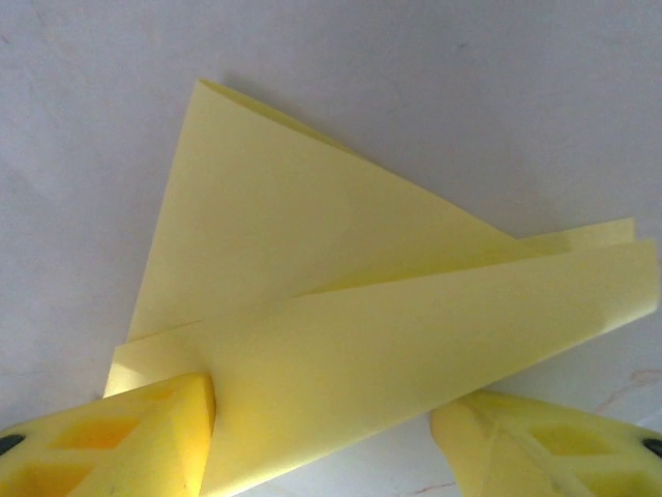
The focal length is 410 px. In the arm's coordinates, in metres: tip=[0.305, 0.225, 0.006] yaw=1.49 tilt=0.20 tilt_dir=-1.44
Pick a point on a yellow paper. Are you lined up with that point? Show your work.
Yellow paper: pixel (318, 372)
Where the gripper would land: (334, 393)
Error right in the image ≈ -0.001 m
Error up in the image ≈ 0.015 m
Image right, in the arm's axes = (cos(yaw), sin(yaw)) = (cos(1.49), sin(1.49)) = (0.081, 0.997)
Image up, in the arm's axes = (-sin(yaw), cos(yaw)) = (-0.997, 0.081)
Move = error right × image right + error up × image up = -0.001 × (0.081, 0.997) + 0.015 × (-0.997, 0.081) = (-0.015, 0.000) m
Target = tip + move = (0.305, 0.225) + (-0.015, 0.000) = (0.290, 0.225) m
Length of the move = √((-0.015)² + 0.000²) = 0.015 m
Lined up (within 0.02 m)? 0.015 < 0.02, so yes
